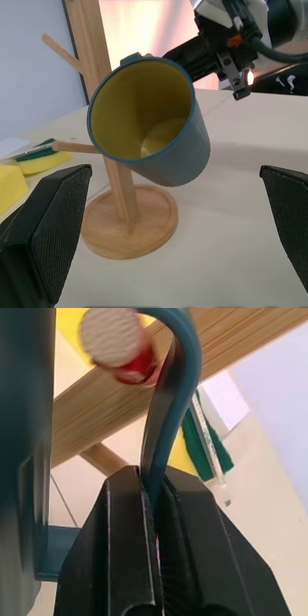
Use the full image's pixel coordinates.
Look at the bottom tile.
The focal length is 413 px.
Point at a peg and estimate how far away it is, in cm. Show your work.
Pixel: (111, 335)
Edges: (90, 360), (148, 331)
Size in the image = sqrt((148 - 90)**2 + (360 - 331)**2) = 65 px
True size ~ 1.1 cm
Distance from the camera = focal length * true size / size in the image = 413 * 1.1 / 65 = 7.0 cm
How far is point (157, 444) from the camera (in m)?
0.081
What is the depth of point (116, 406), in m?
0.135
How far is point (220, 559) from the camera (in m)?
0.064
